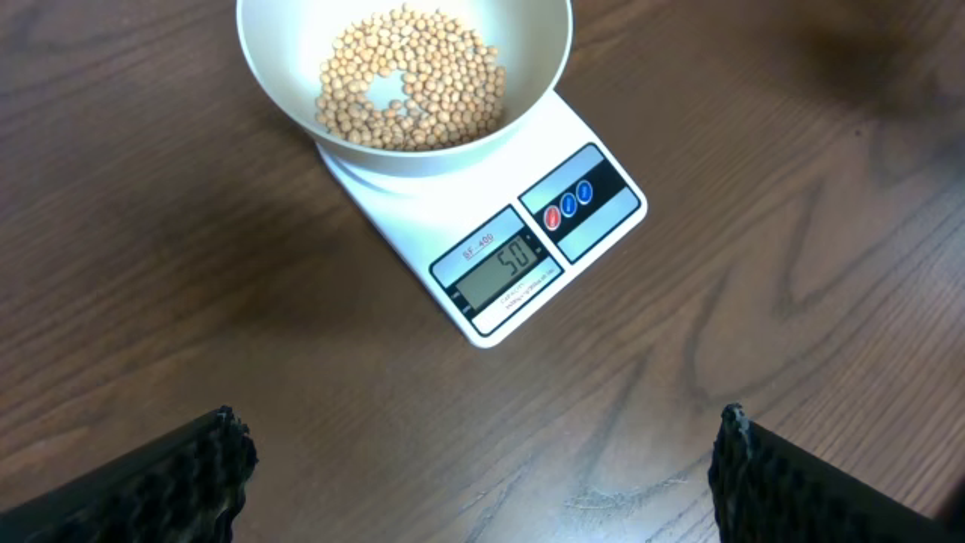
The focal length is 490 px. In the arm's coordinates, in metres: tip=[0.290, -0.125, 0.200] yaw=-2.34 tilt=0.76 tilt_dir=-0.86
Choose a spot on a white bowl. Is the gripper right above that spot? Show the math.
White bowl: at (290, 29)
Where the gripper would land: (452, 429)
Gap right in the image ≈ -0.098 m
Gap up in the image ≈ 0.211 m
Image right, in the arm's axes = (cos(yaw), sin(yaw)) = (cos(-2.34), sin(-2.34)) = (-0.696, -0.718)
Image up, in the arm's axes = (-sin(yaw), cos(yaw)) = (0.718, -0.696)
Move = gap right × image right + gap up × image up = -0.098 × (-0.696, -0.718) + 0.211 × (0.718, -0.696) = (0.220, -0.076) m
Target = tip + move = (0.290, -0.125) + (0.220, -0.076) = (0.510, -0.201) m
Distance to move = √(0.220² + (-0.076)²) = 0.233 m
Lined up (within 0.02 m)? 0.233 ≥ 0.02, so no
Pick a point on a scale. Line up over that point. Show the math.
Scale: at (501, 227)
Where the gripper would land: (452, 429)
Gap right in the image ≈ 0.027 m
Gap up in the image ≈ 0.120 m
Image right, in the arm's axes = (cos(yaw), sin(yaw)) = (cos(-2.34), sin(-2.34)) = (-0.696, -0.718)
Image up, in the arm's axes = (-sin(yaw), cos(yaw)) = (0.718, -0.696)
Move = gap right × image right + gap up × image up = 0.027 × (-0.696, -0.718) + 0.120 × (0.718, -0.696) = (0.067, -0.103) m
Target = tip + move = (0.290, -0.125) + (0.067, -0.103) = (0.357, -0.228) m
Distance to move = √(0.067² + (-0.103)²) = 0.123 m
Lined up before moving (within 0.02 m)? 0.123 ≥ 0.02, so no
